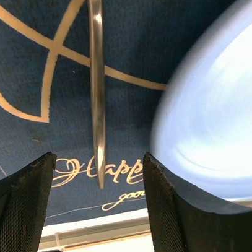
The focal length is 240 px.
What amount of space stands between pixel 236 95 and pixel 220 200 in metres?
0.094

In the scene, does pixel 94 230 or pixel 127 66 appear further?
pixel 94 230

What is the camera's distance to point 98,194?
0.221 m

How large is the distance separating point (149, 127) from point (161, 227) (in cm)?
7.9

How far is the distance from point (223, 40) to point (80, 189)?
0.158 metres

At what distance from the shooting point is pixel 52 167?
144 millimetres

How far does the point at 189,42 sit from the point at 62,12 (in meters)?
0.062

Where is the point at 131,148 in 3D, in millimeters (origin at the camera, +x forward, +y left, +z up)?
(179, -4, -16)

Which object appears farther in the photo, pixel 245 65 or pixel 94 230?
pixel 94 230

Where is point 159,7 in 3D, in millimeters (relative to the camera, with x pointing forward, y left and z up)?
(106, -14, 51)

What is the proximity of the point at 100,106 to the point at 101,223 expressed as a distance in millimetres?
189

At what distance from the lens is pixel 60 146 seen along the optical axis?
6.34 inches

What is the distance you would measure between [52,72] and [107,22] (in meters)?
0.036

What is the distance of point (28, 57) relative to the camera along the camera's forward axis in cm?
10.9

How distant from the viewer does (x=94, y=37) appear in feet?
0.355

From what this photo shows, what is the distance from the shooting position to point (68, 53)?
113mm

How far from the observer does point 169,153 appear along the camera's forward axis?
0.164 meters

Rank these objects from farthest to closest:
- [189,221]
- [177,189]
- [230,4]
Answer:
[230,4] > [177,189] > [189,221]

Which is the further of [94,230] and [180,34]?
[94,230]

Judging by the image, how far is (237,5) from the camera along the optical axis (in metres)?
0.099

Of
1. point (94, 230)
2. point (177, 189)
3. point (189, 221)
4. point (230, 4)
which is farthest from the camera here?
point (94, 230)

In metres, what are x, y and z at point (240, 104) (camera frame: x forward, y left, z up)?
(0.162, -0.073, 0.014)

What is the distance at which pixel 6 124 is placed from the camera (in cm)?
13.6
